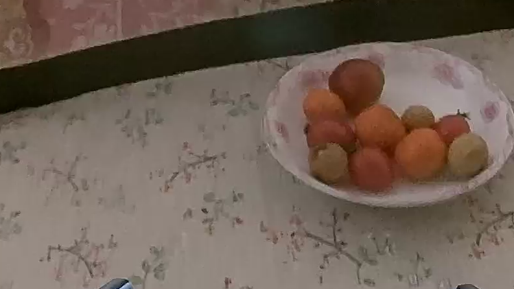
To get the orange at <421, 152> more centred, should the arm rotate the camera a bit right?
yes
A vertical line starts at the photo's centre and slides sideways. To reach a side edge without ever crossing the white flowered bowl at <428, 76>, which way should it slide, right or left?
left
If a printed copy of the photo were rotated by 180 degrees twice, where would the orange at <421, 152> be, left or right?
right
